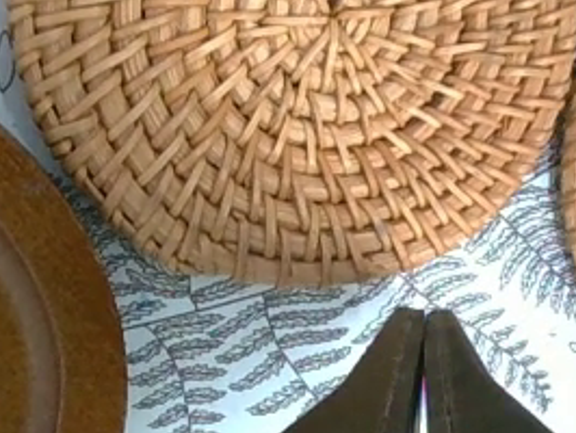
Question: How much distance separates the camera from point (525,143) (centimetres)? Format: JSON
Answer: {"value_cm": 15.7}

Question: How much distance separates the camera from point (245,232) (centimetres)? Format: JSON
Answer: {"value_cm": 14.4}

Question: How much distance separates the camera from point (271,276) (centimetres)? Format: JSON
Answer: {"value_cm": 14.8}

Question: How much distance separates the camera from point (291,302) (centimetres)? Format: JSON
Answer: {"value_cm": 15.6}

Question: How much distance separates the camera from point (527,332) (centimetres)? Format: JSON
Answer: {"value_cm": 17.4}

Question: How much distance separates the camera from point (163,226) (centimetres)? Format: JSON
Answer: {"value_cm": 14.0}

